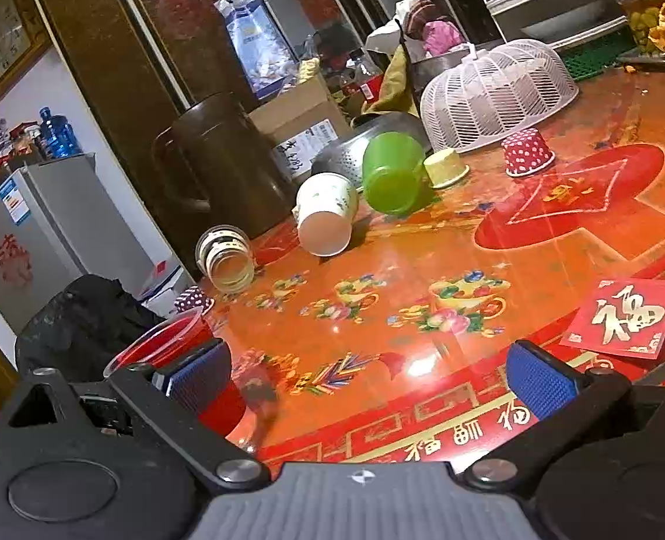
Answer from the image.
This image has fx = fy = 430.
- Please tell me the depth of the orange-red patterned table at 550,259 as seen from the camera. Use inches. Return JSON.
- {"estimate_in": 8.8}
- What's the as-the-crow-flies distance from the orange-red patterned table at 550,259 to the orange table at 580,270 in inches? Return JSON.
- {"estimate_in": 1.0}
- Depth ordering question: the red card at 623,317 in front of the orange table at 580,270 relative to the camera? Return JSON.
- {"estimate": true}
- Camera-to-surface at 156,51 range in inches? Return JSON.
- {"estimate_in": 44.3}
